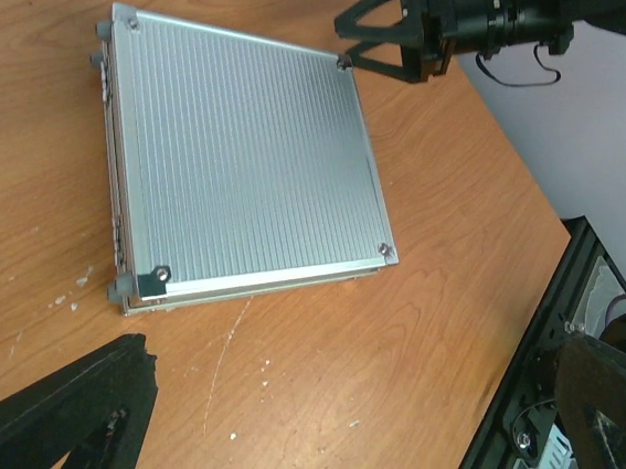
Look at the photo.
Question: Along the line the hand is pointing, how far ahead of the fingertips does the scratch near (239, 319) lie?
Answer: Approx. 19.5 cm.

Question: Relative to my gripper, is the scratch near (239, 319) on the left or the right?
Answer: Left.

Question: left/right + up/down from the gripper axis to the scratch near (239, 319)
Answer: 9.0 cm left, 15.0 cm down.

